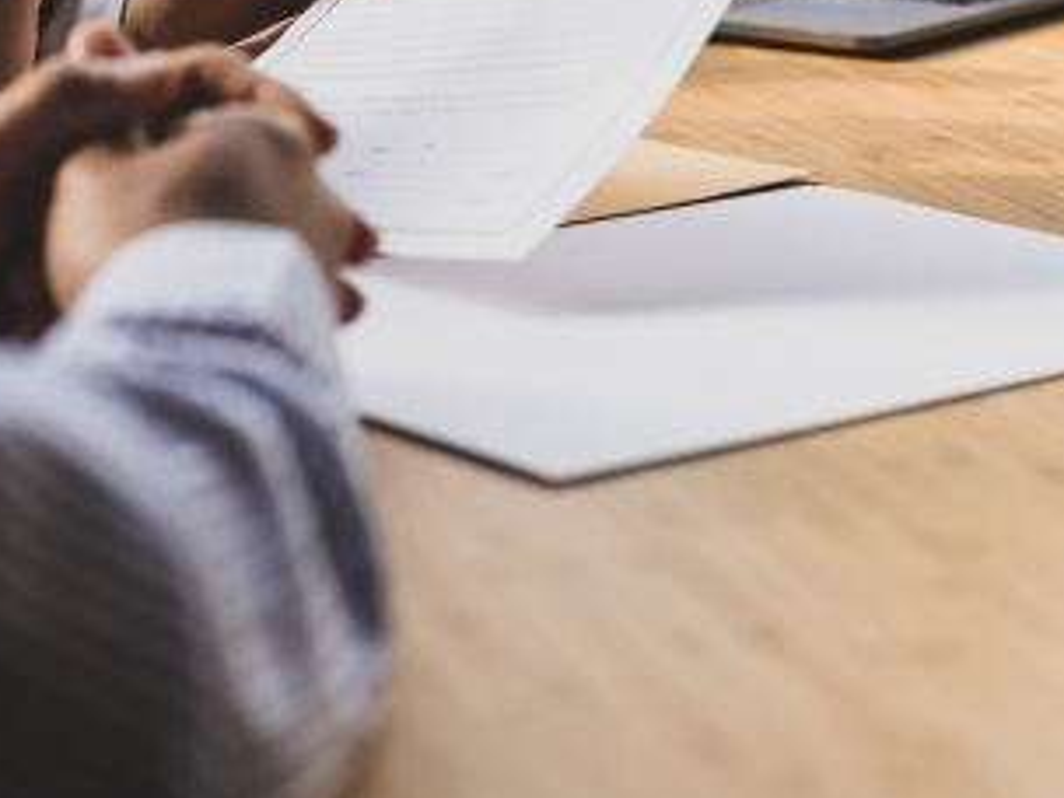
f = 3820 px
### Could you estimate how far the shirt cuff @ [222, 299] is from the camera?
1062 mm

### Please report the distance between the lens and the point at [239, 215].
1116 mm

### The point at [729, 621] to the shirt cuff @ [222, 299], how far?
184 mm

